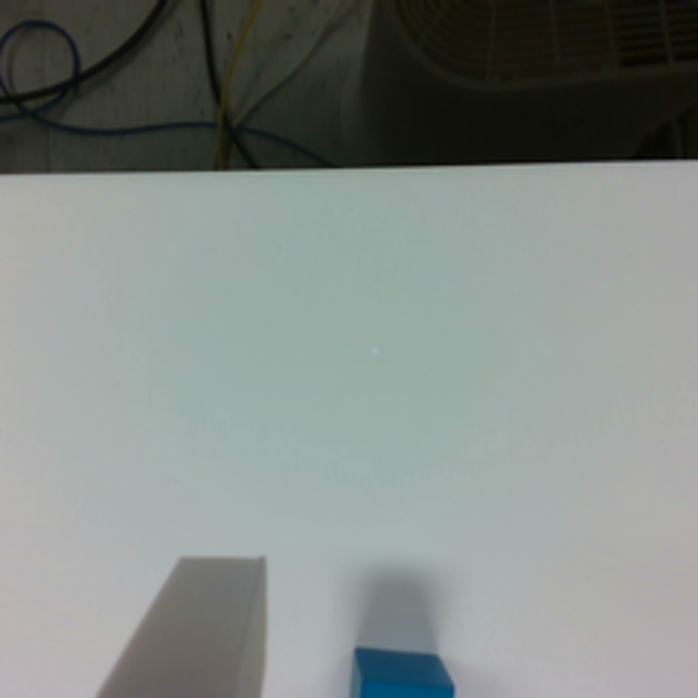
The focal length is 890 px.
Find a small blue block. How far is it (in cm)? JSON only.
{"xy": [385, 676], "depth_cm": 28.1}
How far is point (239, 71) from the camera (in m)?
1.253
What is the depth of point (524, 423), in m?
0.304
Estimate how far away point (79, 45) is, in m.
1.256
